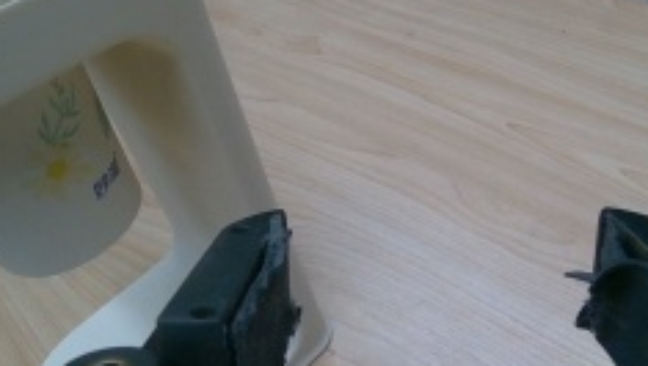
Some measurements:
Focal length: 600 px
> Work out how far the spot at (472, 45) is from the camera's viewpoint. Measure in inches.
17.2in
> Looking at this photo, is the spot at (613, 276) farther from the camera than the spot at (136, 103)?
No
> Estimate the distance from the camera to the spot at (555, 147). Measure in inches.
13.4in
